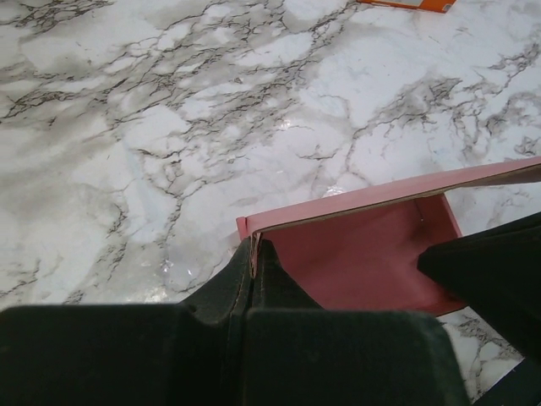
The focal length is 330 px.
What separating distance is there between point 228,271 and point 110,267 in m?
0.12

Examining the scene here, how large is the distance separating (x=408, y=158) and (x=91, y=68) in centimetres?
24.7

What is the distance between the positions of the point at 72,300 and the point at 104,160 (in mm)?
89

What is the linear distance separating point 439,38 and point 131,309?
14.84 inches

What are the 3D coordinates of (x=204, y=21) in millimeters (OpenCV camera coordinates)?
(-56, -152, 269)

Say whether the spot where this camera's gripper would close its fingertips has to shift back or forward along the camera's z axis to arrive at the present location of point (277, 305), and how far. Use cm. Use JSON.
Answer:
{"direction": "back", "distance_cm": 7.1}

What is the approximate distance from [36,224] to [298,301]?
18.5 centimetres

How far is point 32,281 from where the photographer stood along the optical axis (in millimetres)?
184

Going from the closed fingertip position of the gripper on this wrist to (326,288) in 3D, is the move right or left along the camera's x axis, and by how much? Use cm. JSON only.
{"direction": "right", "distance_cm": 4.0}

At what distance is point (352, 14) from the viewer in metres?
0.30

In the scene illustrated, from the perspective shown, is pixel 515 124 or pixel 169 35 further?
pixel 515 124

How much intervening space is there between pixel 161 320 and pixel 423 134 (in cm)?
28.4

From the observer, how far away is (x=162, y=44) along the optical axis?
0.25 metres

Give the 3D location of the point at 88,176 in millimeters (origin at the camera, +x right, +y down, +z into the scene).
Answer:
(-118, -20, 209)

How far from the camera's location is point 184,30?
0.861 ft

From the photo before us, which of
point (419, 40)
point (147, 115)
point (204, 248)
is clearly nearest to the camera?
point (204, 248)

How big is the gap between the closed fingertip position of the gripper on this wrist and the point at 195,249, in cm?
7.2

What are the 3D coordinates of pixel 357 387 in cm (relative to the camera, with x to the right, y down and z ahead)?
(0.7, 1.6, 2.8)

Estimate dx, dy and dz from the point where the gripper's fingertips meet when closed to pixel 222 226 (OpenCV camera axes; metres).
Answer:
(-0.026, -0.006, 0.066)

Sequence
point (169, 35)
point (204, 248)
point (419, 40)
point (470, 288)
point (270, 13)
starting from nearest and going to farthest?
point (470, 288) → point (204, 248) → point (169, 35) → point (270, 13) → point (419, 40)

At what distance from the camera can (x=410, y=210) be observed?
21.7 centimetres

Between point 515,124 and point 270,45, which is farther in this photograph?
point 515,124

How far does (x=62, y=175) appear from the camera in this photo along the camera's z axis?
20.6 cm

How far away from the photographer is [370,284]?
0.687ft

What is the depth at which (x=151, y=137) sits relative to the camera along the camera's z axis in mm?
226

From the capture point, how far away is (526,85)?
12.57 inches

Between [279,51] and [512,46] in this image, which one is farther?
[512,46]
